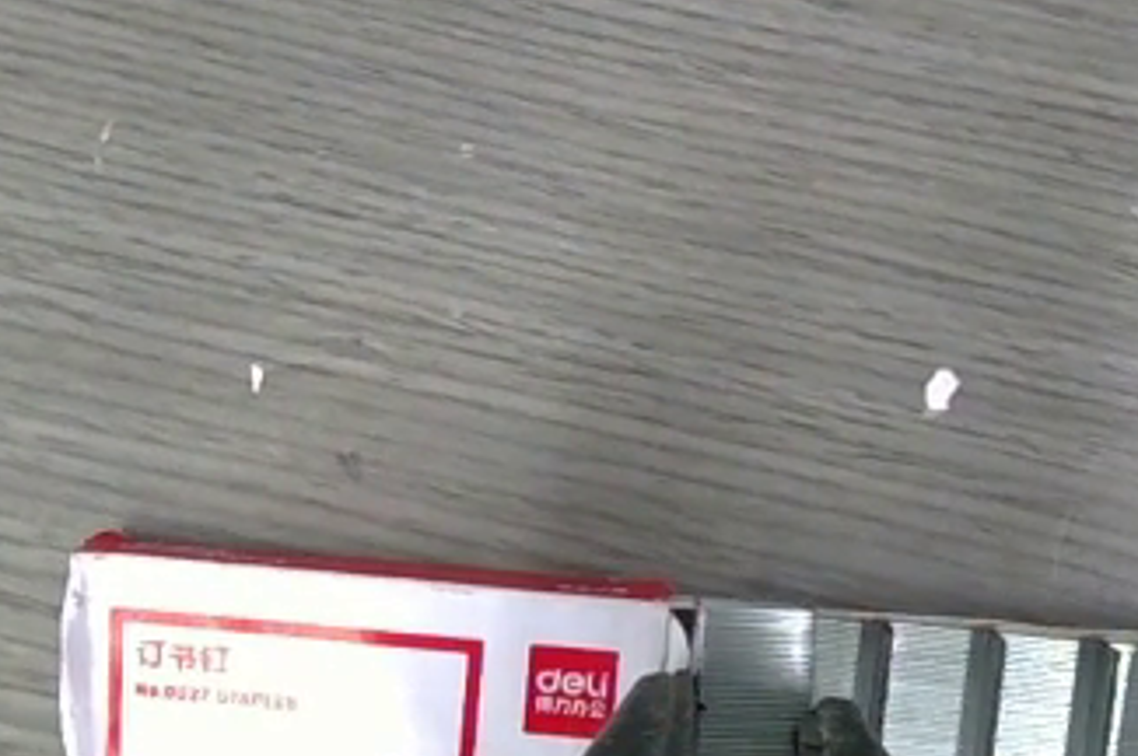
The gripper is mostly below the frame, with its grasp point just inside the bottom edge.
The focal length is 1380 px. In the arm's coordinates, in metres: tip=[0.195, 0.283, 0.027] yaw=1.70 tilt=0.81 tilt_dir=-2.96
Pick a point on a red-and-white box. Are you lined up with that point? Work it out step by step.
Red-and-white box: pixel (295, 729)
Going straight down, the gripper lands at: (748, 723)
Error right in the picture ≈ -0.051 m
Error up in the picture ≈ -0.001 m
Picture right, in the arm's axes = (cos(yaw), sin(yaw)) = (cos(1.70), sin(1.70)) = (-0.129, 0.992)
Picture up, in the arm's axes = (-sin(yaw), cos(yaw)) = (-0.992, -0.129)
Move = error right * picture right + error up * picture up = -0.051 * (-0.129, 0.992) + (-0.001) * (-0.992, -0.129) = (0.008, -0.050) m
New position = tip + move = (0.195, 0.283) + (0.008, -0.050) = (0.203, 0.233) m
Distance to move = sqrt(0.008^2 + (-0.050)^2) = 0.051 m
Lined up (within 0.02 m)? 0.051 >= 0.02, so no
